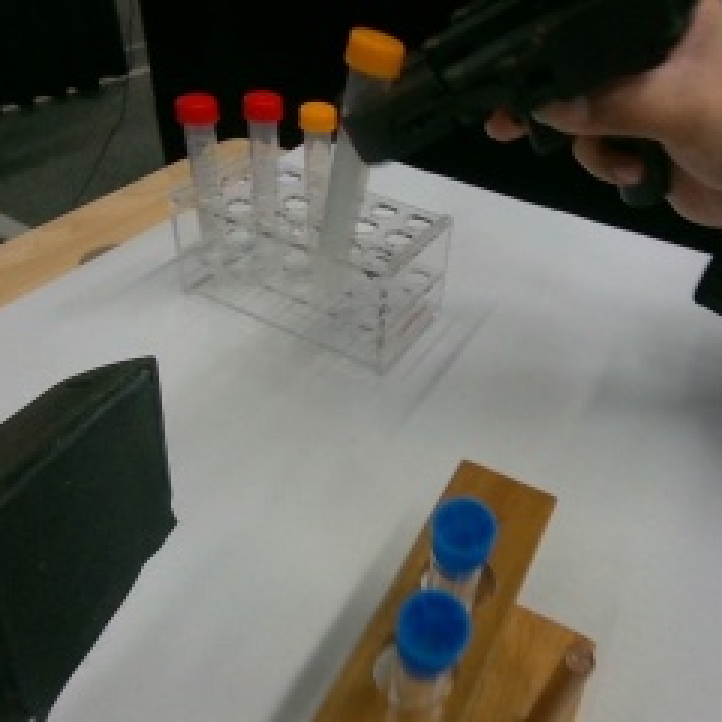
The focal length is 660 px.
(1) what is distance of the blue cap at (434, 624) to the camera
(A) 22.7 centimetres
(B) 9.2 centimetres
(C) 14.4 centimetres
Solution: C
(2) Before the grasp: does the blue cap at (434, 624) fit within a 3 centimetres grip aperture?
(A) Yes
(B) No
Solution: A
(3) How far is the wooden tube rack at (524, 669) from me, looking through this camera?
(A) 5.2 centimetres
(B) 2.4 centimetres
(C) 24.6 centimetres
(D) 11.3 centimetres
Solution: C
